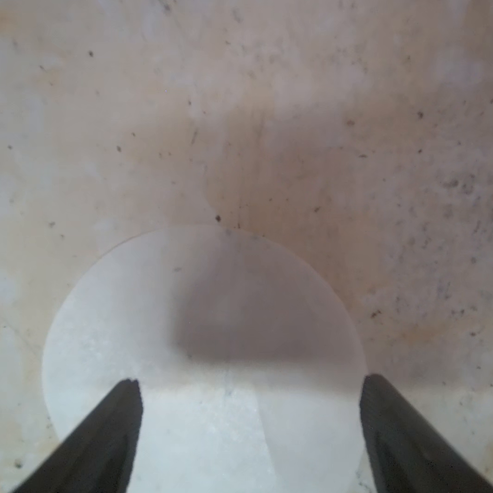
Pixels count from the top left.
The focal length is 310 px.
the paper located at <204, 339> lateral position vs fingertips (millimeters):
left 18
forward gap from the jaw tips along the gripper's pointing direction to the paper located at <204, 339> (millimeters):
26
